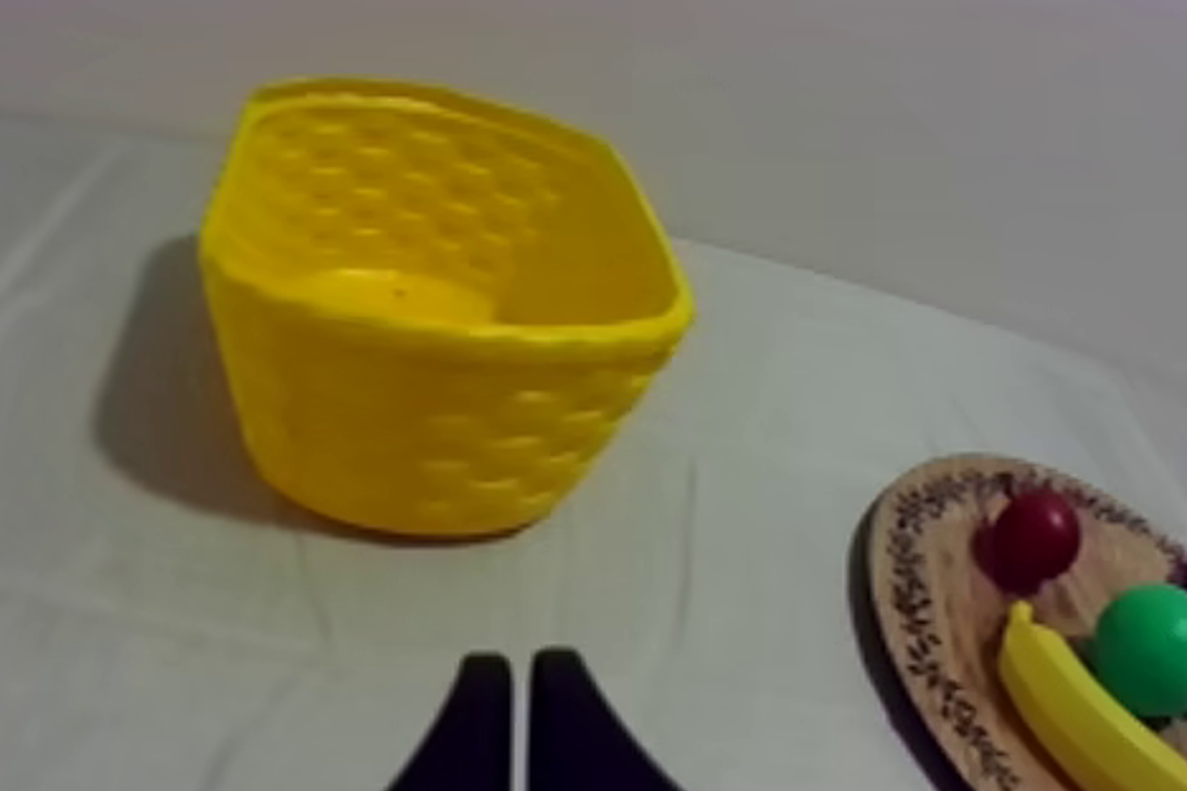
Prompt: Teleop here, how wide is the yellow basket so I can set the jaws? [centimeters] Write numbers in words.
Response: seventeen centimetres

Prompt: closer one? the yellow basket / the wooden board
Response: the yellow basket

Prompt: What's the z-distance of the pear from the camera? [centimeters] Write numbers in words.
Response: thirty-eight centimetres

